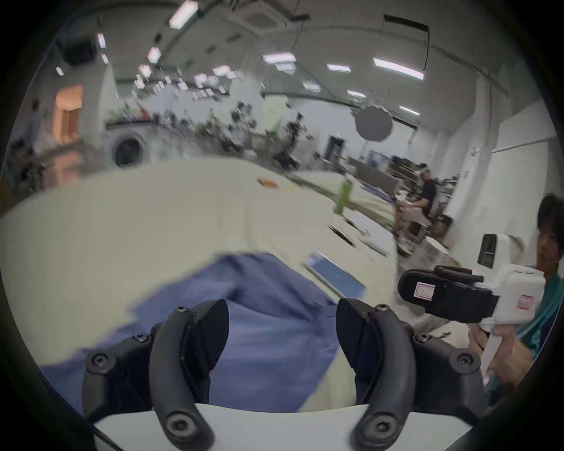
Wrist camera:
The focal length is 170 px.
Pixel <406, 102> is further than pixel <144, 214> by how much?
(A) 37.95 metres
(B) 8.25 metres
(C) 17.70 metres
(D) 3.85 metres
D
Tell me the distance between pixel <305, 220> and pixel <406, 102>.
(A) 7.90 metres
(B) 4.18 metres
A
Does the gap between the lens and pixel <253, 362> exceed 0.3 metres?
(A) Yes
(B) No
B
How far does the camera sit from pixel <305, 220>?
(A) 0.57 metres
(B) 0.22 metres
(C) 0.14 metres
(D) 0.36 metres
A
